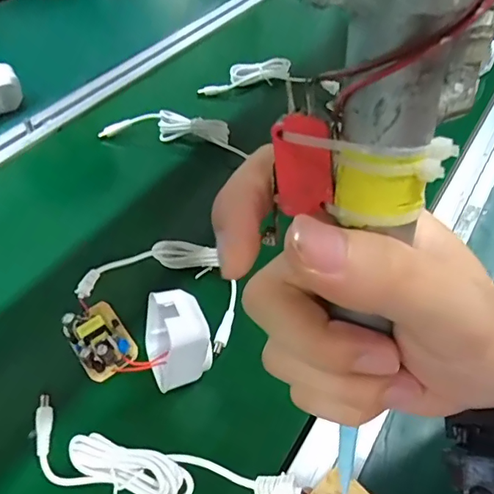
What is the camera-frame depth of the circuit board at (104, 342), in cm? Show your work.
Edges: (66, 313), (108, 379)
Actual span across the line of sight: about 5.7 cm
Apparent span = sqrt((108 - 66)^2 + (379 - 313)^2) = 78 px
Focal length: about 490 px
Distance = focal length * actual span / apparent span = 490 * 5.7 / 78 = 35.8 cm
